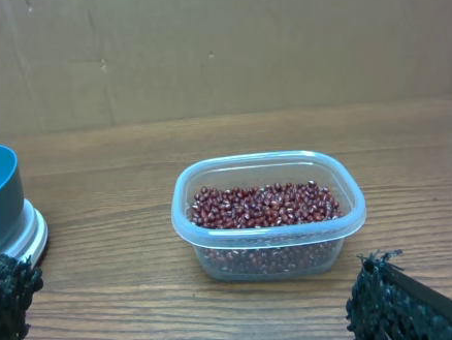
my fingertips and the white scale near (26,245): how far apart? 29.6cm
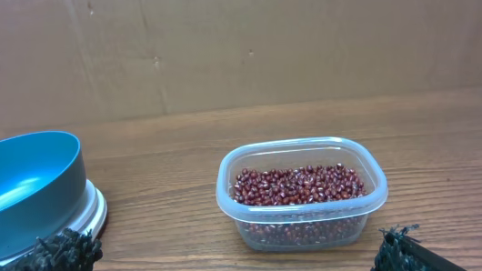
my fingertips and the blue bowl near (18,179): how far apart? 39.1cm
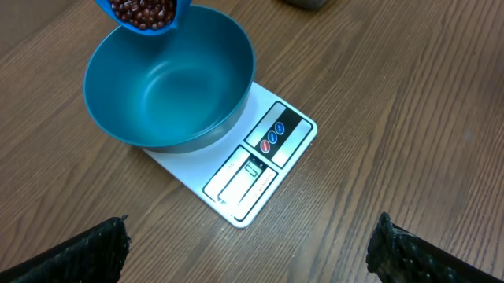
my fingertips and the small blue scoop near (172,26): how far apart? 22.1cm
